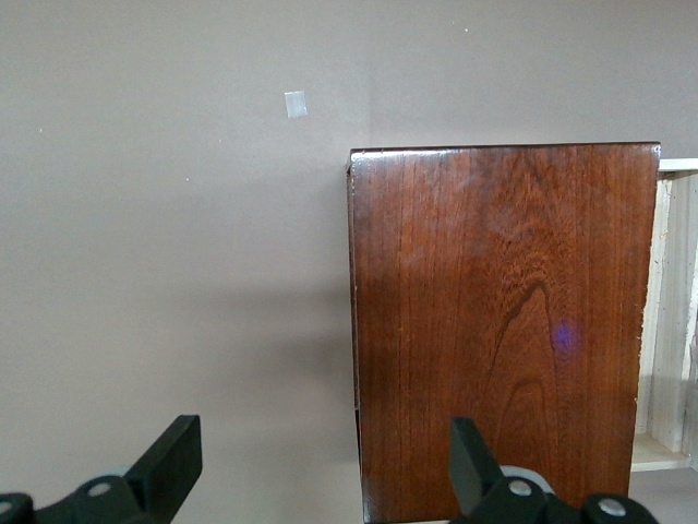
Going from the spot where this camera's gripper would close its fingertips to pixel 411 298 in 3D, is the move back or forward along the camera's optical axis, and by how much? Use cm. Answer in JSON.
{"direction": "forward", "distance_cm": 19.0}

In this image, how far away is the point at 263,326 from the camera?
1.857 feet

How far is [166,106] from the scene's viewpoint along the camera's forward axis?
51.1 cm

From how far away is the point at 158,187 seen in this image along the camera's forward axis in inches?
20.79

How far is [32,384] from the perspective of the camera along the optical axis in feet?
1.861

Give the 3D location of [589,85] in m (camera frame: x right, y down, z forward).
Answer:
(0.299, -0.228, 0.528)

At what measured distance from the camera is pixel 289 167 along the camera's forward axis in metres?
0.531

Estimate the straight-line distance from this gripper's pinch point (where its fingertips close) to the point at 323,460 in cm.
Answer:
49.0

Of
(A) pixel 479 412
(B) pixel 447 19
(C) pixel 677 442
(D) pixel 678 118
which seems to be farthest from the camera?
(D) pixel 678 118

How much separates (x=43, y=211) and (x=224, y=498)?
46.1cm

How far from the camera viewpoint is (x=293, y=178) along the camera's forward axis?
0.533m

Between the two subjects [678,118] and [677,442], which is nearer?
[677,442]

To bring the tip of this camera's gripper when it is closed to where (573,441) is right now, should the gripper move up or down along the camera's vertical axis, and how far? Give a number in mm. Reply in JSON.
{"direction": "down", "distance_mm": 99}

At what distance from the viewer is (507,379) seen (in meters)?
0.372

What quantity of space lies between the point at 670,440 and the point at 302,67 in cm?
59.4

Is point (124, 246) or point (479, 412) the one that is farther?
point (124, 246)

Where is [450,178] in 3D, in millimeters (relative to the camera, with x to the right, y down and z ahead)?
(79, -71, 339)

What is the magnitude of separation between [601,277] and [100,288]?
0.574m

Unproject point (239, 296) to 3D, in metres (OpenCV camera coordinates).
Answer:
(-0.149, 0.039, 0.557)

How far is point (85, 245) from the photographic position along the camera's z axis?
537mm

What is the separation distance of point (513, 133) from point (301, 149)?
0.269 m

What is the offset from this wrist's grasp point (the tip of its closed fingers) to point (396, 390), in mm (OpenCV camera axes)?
(49, 45, 204)

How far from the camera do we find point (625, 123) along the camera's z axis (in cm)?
53.8

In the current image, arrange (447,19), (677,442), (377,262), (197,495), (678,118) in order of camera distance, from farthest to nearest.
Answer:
(197,495) > (678,118) > (447,19) > (677,442) > (377,262)

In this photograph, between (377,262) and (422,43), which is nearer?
(377,262)

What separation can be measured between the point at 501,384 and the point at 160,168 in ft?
1.510

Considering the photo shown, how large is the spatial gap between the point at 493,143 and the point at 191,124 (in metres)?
0.378
